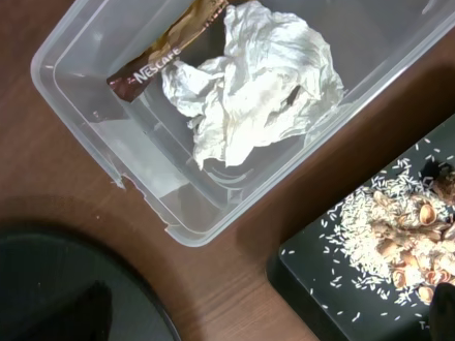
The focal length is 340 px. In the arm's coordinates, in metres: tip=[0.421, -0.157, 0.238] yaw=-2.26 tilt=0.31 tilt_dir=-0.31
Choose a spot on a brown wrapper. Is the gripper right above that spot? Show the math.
Brown wrapper: at (128, 82)
Going straight down, the gripper lands at: (299, 177)
Error right in the image ≈ -0.153 m
Error up in the image ≈ 0.089 m
Image right, in the arm's axes = (cos(yaw), sin(yaw)) = (cos(-2.26), sin(-2.26)) = (-0.636, -0.772)
Image up, in the arm's axes = (-sin(yaw), cos(yaw)) = (0.772, -0.636)
Move = error right * image right + error up * image up = -0.153 * (-0.636, -0.772) + 0.089 * (0.772, -0.636) = (0.166, 0.062) m
Goal = tip + move = (0.421, -0.157) + (0.166, 0.062) = (0.587, -0.095) m
Distance to move = sqrt(0.166^2 + 0.062^2) = 0.177 m
Lined up (within 0.02 m)? 0.177 >= 0.02, so no
